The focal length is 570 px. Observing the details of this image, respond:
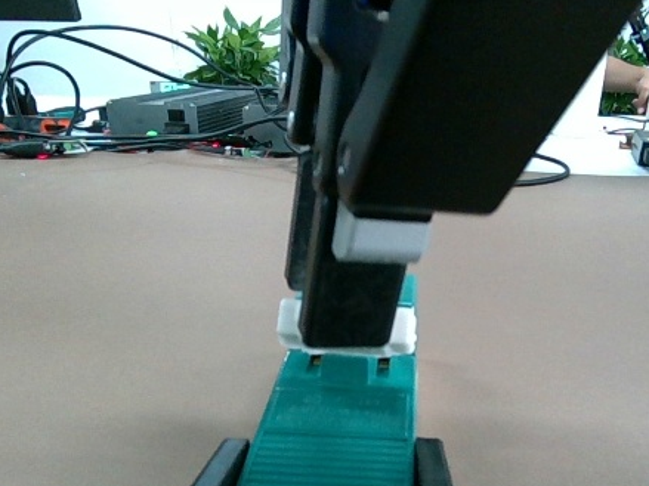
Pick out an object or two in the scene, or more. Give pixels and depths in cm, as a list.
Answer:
- block [336,427]: 15.3 cm

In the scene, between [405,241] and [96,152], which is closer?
[405,241]

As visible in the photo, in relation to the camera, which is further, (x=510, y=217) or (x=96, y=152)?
(x=96, y=152)

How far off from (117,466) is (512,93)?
16.7cm

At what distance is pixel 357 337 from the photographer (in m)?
0.154

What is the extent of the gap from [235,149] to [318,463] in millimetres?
563

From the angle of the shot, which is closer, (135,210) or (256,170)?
(135,210)

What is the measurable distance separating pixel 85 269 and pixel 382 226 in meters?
0.274

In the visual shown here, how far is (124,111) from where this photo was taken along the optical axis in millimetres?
749

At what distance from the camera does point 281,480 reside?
0.135m

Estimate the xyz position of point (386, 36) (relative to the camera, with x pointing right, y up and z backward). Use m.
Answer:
(0.011, 0.036, -0.102)

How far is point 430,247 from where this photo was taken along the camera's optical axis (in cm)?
38.3

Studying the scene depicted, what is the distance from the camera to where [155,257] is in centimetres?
37.0

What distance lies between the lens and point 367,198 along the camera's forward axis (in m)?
0.115

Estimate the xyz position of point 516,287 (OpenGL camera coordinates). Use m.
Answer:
(0.109, -0.025, -0.316)

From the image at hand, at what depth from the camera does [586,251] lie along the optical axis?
0.369 metres

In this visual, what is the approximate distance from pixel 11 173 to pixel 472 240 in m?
0.460

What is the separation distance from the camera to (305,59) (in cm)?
15.0
